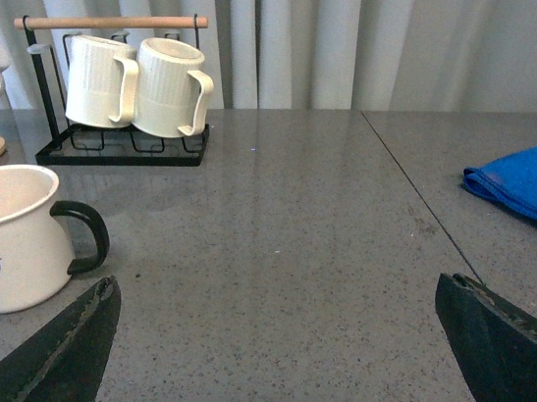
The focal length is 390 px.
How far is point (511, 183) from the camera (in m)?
0.407
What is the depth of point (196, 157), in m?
0.493
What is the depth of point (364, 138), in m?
0.580
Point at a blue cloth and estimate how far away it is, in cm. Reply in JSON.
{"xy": [513, 181], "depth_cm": 40.8}
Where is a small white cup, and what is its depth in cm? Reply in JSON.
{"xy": [103, 67], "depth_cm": 41.8}
